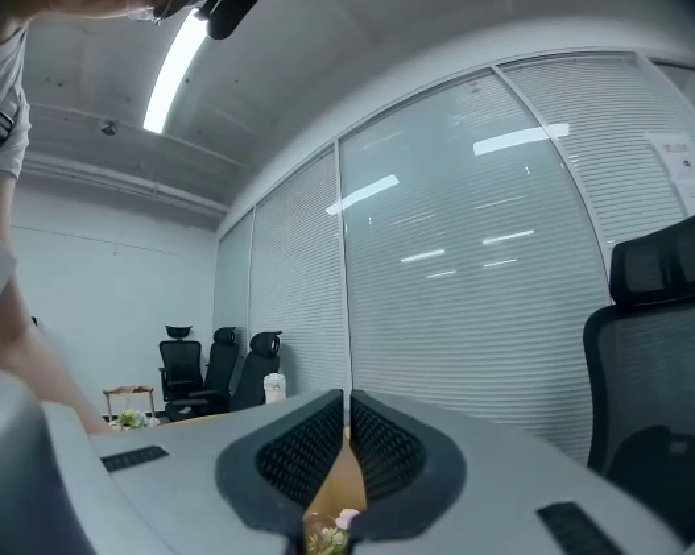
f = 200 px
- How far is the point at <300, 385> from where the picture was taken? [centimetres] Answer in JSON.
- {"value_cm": 107.7}
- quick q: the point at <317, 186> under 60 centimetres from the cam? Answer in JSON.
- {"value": false}
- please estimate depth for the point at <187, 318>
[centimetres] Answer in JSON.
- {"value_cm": 203.1}
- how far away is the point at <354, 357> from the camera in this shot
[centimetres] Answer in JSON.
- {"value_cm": 89.2}
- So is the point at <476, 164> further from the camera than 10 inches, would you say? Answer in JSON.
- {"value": true}
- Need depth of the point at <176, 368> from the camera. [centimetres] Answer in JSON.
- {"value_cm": 171.0}
